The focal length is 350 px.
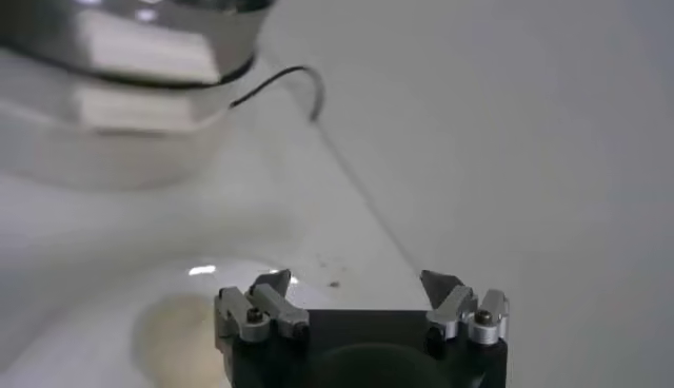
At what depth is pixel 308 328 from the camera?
0.479 ft

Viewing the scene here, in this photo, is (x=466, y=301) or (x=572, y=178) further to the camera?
(x=572, y=178)

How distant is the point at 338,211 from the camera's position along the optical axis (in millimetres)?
470

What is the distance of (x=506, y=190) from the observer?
43.1cm

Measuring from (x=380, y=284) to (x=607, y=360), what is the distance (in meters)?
0.25

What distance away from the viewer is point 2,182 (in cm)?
30.3

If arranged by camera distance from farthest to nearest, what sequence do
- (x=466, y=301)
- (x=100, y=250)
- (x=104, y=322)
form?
(x=100, y=250), (x=104, y=322), (x=466, y=301)

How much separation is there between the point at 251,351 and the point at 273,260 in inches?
8.67

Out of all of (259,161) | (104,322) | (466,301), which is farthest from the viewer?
(259,161)

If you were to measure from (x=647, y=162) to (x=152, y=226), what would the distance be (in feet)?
1.57

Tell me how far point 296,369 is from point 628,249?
367 millimetres

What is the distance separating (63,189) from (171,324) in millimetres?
166

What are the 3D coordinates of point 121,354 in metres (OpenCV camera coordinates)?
(-0.172, 0.125, 0.268)

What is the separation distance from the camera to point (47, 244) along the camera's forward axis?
11.55 inches

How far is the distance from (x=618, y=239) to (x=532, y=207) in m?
0.09

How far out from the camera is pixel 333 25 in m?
0.64

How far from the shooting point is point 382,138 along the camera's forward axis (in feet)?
1.92

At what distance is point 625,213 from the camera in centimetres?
33.7

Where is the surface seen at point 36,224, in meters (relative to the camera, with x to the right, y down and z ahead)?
(-0.265, 0.025, 0.297)

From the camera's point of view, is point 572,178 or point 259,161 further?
point 259,161

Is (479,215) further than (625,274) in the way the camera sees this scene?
Yes

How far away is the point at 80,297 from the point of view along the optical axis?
10.18 inches

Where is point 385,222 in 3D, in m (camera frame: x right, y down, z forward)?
(0.065, 0.040, 0.498)
